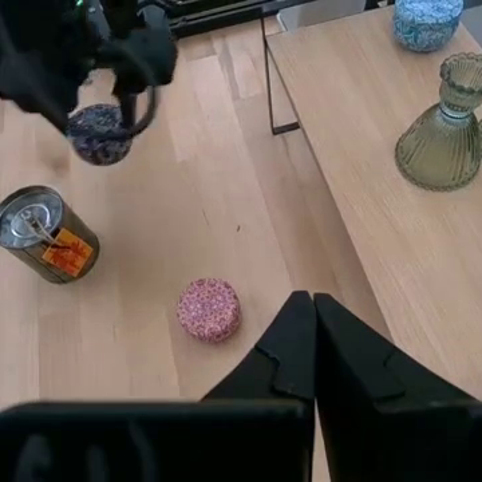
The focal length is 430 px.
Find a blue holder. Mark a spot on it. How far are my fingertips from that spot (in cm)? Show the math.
Where the fingertips would meet: pixel (313, 313), depth: about 10.9 cm
Blue holder: pixel (426, 22), depth: about 39.4 cm
Forward = object depth - fingertip depth = 39.4 - 10.9 = 28.5 cm
Right of the fingertips: about 13.1 cm
Down from the fingertips: about -21.8 cm
Straight-line distance = sqrt(forward^2 + right^2 + down^2) = sqrt(28.5^2 + 13.1^2 + (-21.8)^2) = 38.2 cm
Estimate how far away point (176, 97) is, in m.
0.628
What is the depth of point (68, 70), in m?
0.327
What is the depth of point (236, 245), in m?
0.505
